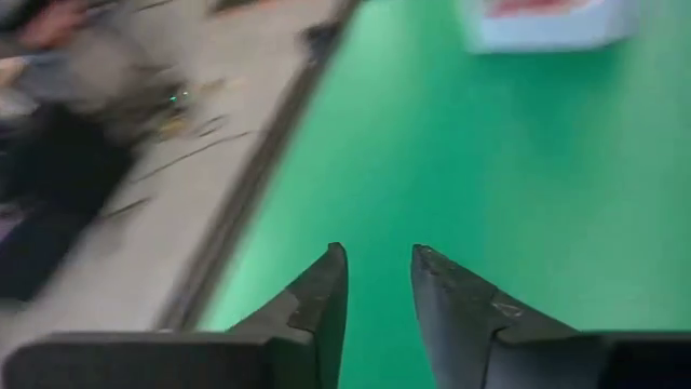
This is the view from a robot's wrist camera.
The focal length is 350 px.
Taking depth into account, what's the distance between point <216, 89> and point <383, 110>? -> 2.595 m
Relative to the camera, is point <566, 47> farther off than point <216, 89>? -> no
For the log: distance between point <84, 162> and point <566, 47>? -> 2.669 m
